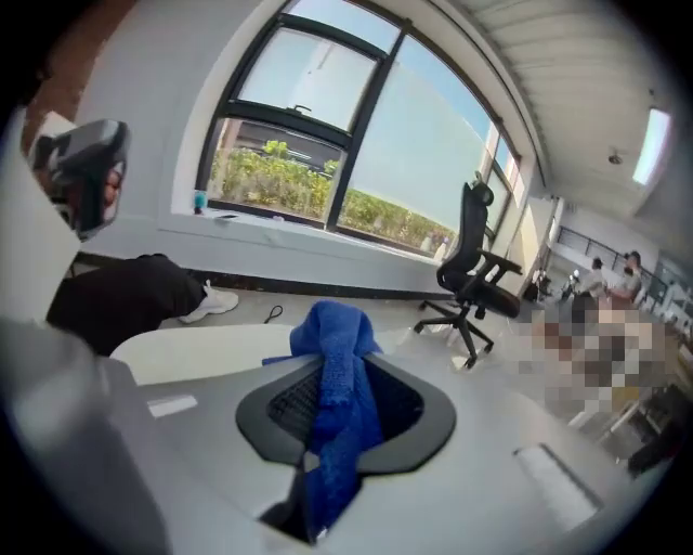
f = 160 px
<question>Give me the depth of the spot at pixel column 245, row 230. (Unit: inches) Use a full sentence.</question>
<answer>The spot at pixel column 245, row 230 sits 28.1in from the camera.</answer>
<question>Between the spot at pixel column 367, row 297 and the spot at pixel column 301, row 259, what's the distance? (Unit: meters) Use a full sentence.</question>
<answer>A string stretched from the spot at pixel column 367, row 297 to the spot at pixel column 301, row 259 would measure 0.567m.</answer>
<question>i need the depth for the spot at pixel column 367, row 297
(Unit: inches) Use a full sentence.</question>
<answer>In camera coordinates, the spot at pixel column 367, row 297 has a depth of 47.4in.</answer>
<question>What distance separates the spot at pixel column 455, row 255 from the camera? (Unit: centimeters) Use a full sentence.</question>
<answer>The spot at pixel column 455, row 255 sits 86.9cm from the camera.</answer>
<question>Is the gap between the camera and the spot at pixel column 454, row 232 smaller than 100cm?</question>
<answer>no</answer>
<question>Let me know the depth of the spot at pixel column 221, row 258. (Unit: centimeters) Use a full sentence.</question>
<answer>The spot at pixel column 221, row 258 lies at roughly 71.8cm from the camera.</answer>
